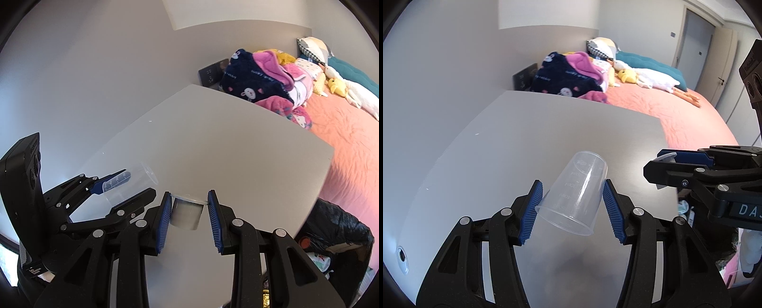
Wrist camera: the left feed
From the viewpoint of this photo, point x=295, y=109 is 20.3 inches away.
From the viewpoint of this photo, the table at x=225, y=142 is 11.1 inches away.
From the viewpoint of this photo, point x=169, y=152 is 12.1 inches away.
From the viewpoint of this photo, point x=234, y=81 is 17.8 inches away.
